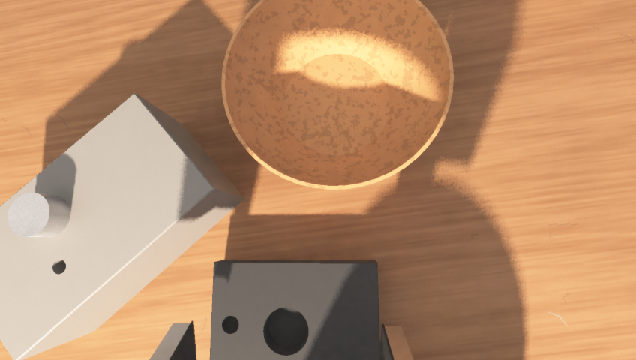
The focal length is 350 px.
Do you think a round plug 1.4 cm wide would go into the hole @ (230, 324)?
Nope

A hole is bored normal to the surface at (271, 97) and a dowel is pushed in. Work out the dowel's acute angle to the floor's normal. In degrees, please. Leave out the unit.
49

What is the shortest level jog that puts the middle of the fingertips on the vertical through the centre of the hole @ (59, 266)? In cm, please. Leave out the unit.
9.4

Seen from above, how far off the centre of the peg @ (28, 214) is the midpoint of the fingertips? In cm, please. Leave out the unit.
10.7

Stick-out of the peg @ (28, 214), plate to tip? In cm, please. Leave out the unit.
1.0

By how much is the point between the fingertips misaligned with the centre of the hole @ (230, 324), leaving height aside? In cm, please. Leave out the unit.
2.9

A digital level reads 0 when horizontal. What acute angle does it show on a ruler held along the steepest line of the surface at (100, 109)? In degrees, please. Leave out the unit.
0

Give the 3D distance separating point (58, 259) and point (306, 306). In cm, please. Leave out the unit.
10.1

